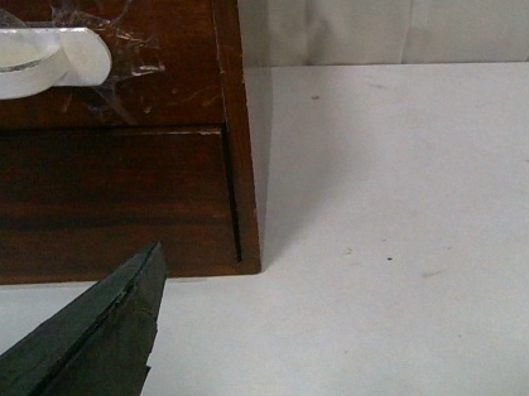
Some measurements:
Relative to my fingers, the handle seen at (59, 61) is on my left.
For the fingertips to be even with the handle, the arm must advance 5.9 in.
